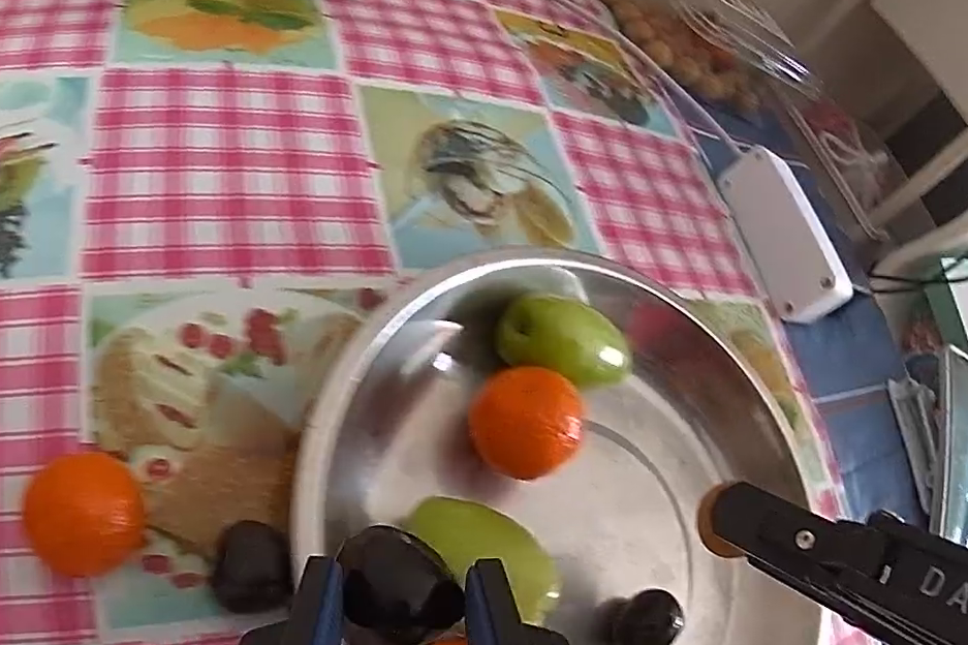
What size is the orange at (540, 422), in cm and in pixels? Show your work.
Physical size ≈ 4.0 cm
Edge pixels: (468, 422), (583, 422)
Size in the image = 583 - 468 = 115 px
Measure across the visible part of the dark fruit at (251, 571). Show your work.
Physical size ≈ 2.7 cm
Edge pixels: (251, 521), (251, 613)
Size in the image = 613 - 521 = 92 px
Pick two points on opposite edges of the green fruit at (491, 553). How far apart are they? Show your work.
Physical size ≈ 5.2 cm
Edge pixels: (415, 509), (558, 593)
Size in the image = √((558 - 415)² + (593 - 509)²) = 166 px
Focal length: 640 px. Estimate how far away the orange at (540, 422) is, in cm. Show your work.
Distance = focal length × physical size / size in the image = 640 × 4.0 / 115 = 22.3 cm
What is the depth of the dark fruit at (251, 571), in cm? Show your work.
Distance = focal length × physical size / size in the image = 640 × 2.7 / 92 = 18.8 cm
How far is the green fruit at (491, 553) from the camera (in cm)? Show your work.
Distance = focal length × physical size / size in the image = 640 × 5.2 / 166 = 20.0 cm
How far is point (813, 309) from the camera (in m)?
0.335
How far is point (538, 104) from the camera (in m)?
0.342
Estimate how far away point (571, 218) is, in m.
0.310
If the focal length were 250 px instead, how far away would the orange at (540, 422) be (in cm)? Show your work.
Distance = focal length × physical size / size in the image = 250 × 4.0 / 115 = 8.7 cm
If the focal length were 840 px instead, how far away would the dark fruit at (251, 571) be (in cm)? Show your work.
Distance = focal length × physical size / size in the image = 840 × 2.7 / 92 = 24.7 cm
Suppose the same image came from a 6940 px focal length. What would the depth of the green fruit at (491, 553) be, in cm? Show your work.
Distance = focal length × physical size / size in the image = 6940 × 5.2 / 166 = 217.4 cm
